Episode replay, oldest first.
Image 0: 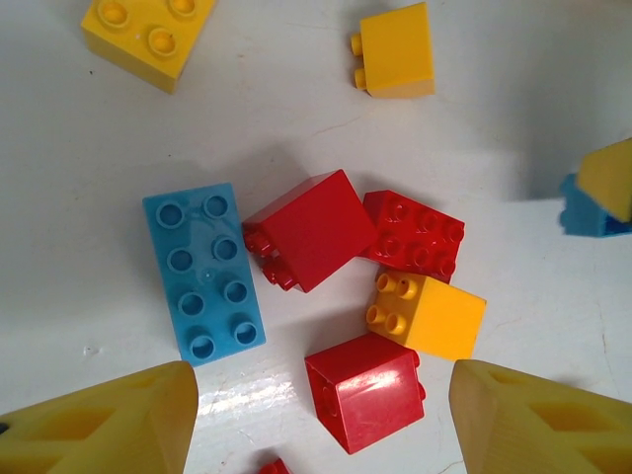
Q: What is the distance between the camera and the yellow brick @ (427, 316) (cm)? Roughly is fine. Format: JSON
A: {"answer_cm": 17}
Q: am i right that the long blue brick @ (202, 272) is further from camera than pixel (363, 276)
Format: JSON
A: {"answer": false}
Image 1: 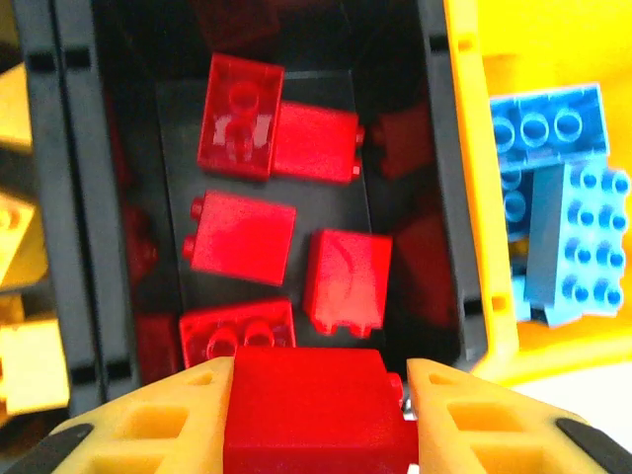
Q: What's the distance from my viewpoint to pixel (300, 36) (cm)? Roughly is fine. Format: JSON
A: {"answer_cm": 16}
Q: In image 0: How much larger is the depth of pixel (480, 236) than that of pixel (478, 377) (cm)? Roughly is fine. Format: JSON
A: {"answer_cm": 14}
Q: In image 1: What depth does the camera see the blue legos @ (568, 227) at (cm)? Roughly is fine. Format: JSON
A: {"answer_cm": 16}
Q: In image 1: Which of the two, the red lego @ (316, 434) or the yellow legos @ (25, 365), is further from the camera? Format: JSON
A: {"answer": "yellow legos"}
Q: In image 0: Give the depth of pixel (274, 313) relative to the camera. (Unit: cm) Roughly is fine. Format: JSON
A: {"answer_cm": 17}
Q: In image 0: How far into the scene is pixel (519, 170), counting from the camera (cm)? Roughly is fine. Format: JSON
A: {"answer_cm": 23}
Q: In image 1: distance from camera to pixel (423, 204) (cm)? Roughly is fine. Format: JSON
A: {"answer_cm": 14}
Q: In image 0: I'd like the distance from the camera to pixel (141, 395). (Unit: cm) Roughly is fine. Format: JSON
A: {"answer_cm": 7}
